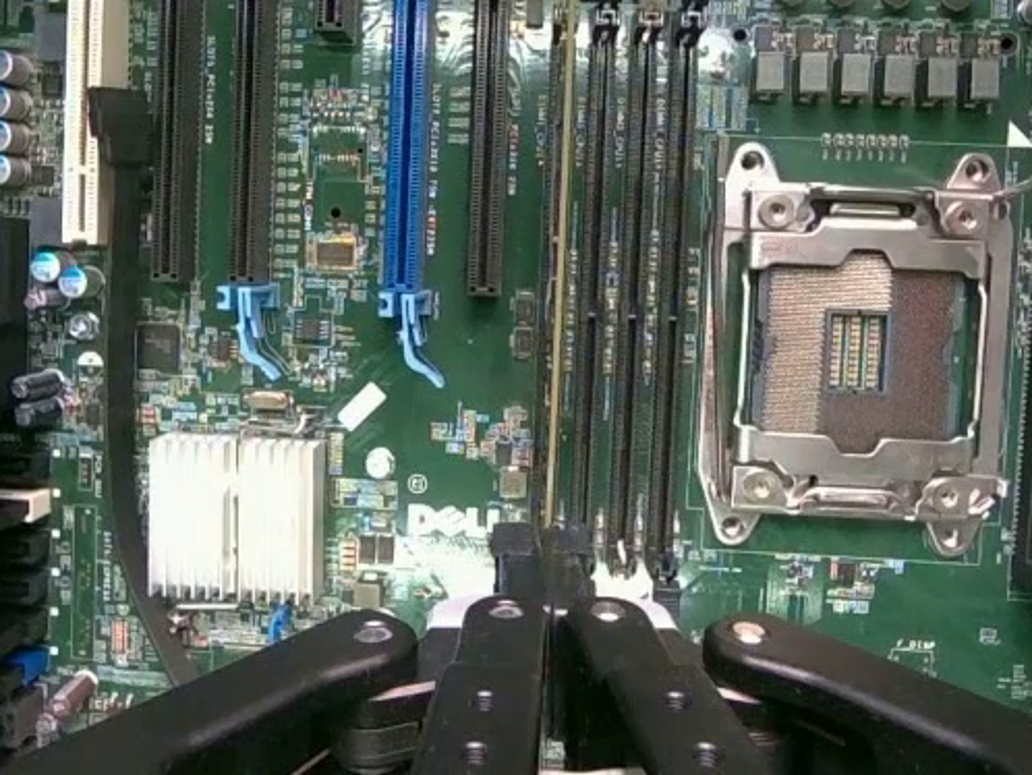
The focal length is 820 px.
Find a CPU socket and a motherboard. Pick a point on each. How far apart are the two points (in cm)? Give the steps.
CPU socket: pixel (858, 301), depth ~ 20.3 cm
Motherboard: pixel (591, 127), depth ~ 20.5 cm
Offset in the image plane ~ 8.0 cm
Depth offset = 20.5 - 20.3 = 0.2 cm
Straight-line distance = sqrt(offset in the image plane**2 + depth offset**2) = sqrt(8.0**2 + 0.2**2) = 8.0 cm
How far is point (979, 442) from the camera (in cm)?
20.3
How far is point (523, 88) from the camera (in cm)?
20.8
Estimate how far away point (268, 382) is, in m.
0.215
